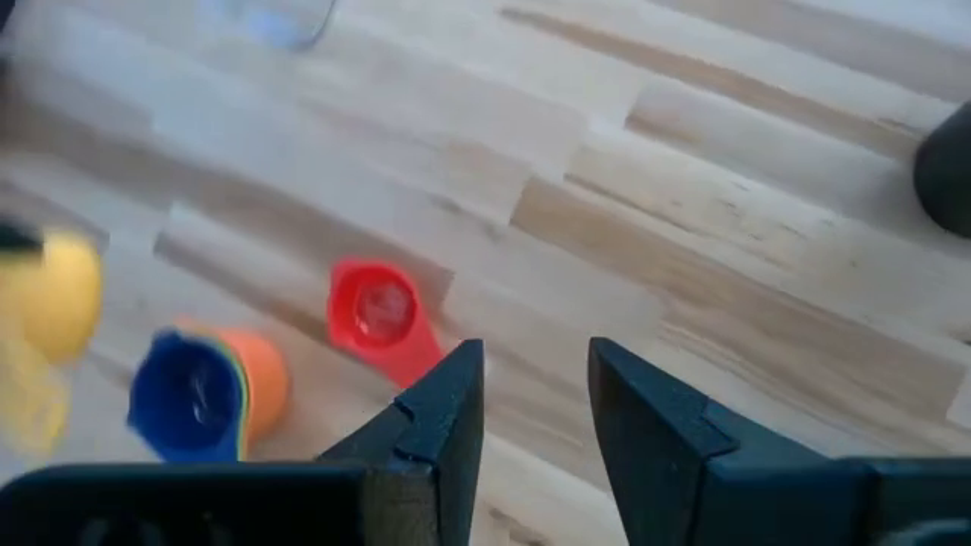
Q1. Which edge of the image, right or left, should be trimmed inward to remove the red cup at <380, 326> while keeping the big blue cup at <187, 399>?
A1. right

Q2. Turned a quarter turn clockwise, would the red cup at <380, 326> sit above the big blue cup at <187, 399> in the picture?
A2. no

